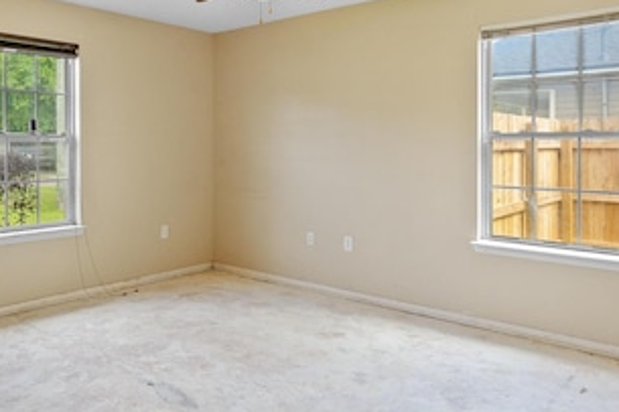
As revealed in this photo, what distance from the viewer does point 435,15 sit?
4.23 metres

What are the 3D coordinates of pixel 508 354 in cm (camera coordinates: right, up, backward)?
(110, -82, -378)

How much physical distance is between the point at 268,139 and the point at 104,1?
1.86m

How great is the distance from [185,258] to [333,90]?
6.81ft

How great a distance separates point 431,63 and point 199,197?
245 centimetres

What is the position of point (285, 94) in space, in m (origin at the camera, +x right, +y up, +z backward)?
(-0.23, 0.97, -5.06)

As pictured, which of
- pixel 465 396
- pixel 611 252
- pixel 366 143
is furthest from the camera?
pixel 366 143

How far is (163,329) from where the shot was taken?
3.85 m

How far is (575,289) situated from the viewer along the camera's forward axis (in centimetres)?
393

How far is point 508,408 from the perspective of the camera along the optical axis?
3.06 metres

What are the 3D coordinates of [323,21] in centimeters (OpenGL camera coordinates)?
(10, 151, -474)

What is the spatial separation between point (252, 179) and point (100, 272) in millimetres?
1582

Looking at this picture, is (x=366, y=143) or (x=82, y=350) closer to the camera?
(x=82, y=350)

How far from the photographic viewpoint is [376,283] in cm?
472

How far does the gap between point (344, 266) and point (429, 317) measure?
76cm

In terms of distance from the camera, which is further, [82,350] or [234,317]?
[234,317]

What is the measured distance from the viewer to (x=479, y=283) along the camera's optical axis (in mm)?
4261

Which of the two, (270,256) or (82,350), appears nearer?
(82,350)

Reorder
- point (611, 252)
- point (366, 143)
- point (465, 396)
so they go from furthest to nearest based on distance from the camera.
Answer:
point (366, 143)
point (611, 252)
point (465, 396)

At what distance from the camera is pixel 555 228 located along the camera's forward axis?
13.4 ft

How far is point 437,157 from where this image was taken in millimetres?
4353

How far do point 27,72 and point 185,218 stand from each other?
6.55 feet

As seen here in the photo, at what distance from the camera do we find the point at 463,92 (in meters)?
4.20
